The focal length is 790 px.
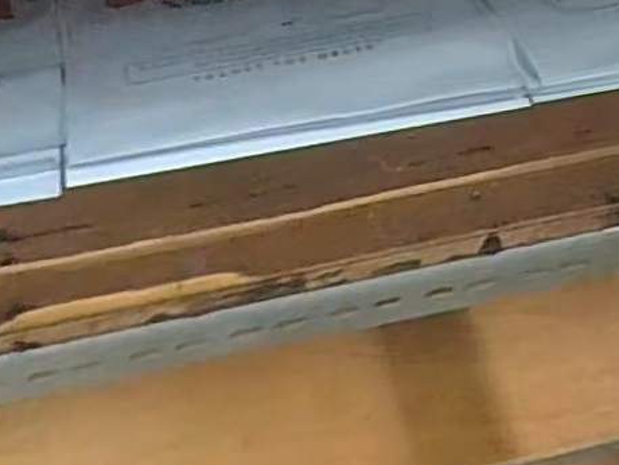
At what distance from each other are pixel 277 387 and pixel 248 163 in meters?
0.322

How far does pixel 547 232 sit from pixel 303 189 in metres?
0.123

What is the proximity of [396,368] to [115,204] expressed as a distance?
1.268ft

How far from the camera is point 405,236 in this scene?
38.9 cm

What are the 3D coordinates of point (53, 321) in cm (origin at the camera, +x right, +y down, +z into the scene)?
(-11.9, 4.1, 36.4)

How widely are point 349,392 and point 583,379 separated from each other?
0.704ft

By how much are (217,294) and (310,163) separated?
0.283ft

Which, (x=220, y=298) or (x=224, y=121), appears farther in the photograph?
(x=224, y=121)

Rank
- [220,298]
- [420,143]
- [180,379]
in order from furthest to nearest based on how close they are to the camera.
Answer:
1. [180,379]
2. [420,143]
3. [220,298]

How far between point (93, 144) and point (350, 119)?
0.456 ft

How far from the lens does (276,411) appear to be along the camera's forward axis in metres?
0.683

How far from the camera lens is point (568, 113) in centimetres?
43.2

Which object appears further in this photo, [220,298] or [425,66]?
[425,66]

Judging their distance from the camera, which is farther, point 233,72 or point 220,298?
point 233,72

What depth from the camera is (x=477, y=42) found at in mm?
462

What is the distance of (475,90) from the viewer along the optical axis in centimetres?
44.0

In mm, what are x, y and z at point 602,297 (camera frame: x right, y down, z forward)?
(281, 62, 772)

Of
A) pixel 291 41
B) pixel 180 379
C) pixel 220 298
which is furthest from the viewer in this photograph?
pixel 180 379

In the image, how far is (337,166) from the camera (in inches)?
16.12

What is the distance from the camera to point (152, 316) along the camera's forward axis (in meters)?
0.372

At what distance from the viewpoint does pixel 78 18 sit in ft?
1.597

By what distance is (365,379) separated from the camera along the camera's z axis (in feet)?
2.266

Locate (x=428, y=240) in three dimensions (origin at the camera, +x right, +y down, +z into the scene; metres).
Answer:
(0.058, 0.004, 0.390)
